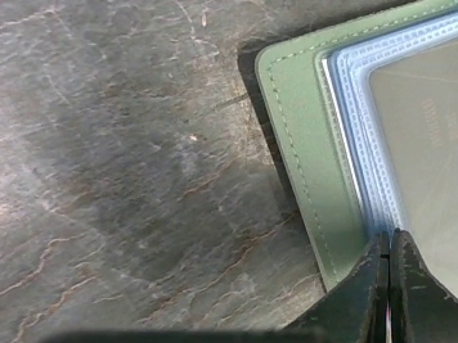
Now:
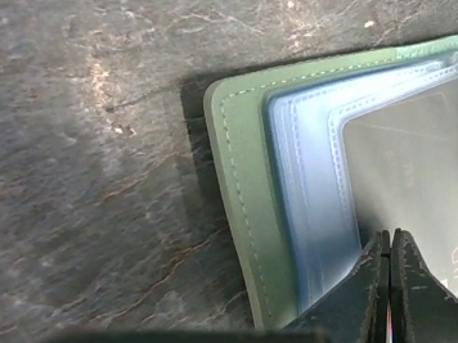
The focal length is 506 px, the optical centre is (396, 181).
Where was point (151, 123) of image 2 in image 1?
[219, 131]
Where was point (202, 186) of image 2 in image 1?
[266, 184]
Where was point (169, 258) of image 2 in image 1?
[240, 245]
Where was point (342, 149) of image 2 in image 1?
moved
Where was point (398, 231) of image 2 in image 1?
moved
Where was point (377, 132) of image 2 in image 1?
moved
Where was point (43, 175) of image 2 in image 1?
[136, 175]
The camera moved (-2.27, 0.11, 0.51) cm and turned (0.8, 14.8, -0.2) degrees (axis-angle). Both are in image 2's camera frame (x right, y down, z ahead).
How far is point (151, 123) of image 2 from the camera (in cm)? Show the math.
Match in image 1: (219, 131)
Lens distortion: small
Corrected for the turn = (219, 131) rotated by (-0.8, -14.8, 0.2) degrees = (54, 131)
Parallax in x = 54 - 151 = -97 px
Pixels from centre = 54 - 396 = -342 px
Depth = (focal length * move right - pixels from centre * move ahead) / parallax = (506 * (-2.27) - (-342) * 0.51) / (-97) = (-1148.62 - (-174.42)) / (-97) = -974.2 / (-97) = 10.0 cm
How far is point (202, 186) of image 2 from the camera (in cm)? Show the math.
Match in image 1: (266, 184)
Lens distortion: small
Corrected for the turn = (266, 184) rotated by (-0.8, -14.8, 0.2) degrees = (113, 191)
Parallax in x = 113 - 202 = -89 px
Pixels from centre = 113 - 396 = -283 px
Depth = (focal length * move right - pixels from centre * move ahead) / parallax = (506 * (-2.27) - (-283) * 0.51) / (-89) = (-1148.62 - (-144.33)) / (-89) = -1004.29 / (-89) = 11.3 cm
